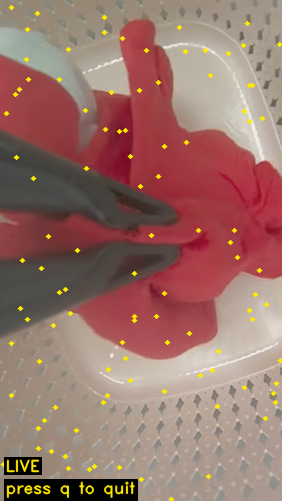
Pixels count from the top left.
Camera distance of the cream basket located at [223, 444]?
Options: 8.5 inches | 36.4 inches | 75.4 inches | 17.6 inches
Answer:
8.5 inches
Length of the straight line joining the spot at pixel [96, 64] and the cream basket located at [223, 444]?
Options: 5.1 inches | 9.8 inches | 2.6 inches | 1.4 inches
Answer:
9.8 inches
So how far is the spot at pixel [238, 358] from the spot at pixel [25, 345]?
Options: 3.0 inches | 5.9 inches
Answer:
5.9 inches
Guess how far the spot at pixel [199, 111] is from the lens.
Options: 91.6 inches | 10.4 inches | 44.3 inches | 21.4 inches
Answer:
10.4 inches
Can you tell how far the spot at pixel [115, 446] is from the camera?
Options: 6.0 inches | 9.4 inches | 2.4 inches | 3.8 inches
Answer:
9.4 inches
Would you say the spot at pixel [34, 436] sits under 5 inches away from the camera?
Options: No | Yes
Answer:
No
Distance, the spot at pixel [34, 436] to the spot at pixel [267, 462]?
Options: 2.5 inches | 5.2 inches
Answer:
5.2 inches
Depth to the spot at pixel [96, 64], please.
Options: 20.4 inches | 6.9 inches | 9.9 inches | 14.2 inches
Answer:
9.9 inches
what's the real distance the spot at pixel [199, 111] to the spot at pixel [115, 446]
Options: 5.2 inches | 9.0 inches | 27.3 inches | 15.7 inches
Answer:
9.0 inches
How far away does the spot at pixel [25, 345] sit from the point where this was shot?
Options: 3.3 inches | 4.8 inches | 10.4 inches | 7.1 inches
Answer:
10.4 inches
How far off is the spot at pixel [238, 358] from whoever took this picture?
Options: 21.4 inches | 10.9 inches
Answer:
10.9 inches
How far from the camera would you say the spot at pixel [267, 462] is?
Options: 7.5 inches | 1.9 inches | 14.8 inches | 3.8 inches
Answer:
7.5 inches
